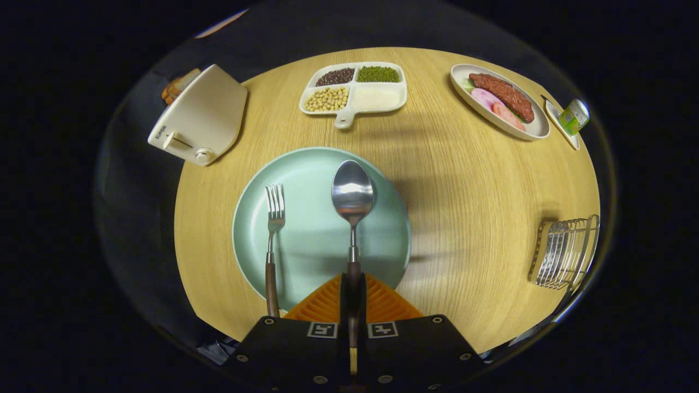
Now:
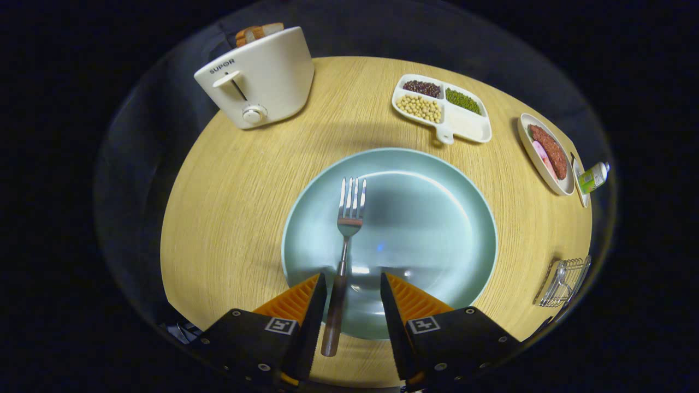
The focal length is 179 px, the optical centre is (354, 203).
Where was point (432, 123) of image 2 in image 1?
[335, 111]
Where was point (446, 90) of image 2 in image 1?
[360, 70]
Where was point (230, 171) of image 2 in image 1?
[205, 201]
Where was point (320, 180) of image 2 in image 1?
[247, 194]
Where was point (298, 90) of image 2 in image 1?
[226, 124]
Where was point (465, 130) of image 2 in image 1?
[375, 104]
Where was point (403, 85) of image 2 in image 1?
[316, 82]
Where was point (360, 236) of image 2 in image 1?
[287, 230]
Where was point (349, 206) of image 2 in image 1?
[274, 209]
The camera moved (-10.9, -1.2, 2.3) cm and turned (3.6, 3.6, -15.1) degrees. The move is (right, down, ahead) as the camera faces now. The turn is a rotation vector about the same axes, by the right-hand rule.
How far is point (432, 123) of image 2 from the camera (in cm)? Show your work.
Same point in image 1: (335, 111)
Lens distortion: too large to triangulate
Estimated depth ~ 20.3 cm
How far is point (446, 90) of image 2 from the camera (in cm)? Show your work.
Same point in image 1: (360, 70)
Lens distortion: too large to triangulate
Estimated depth ~ 23.8 cm
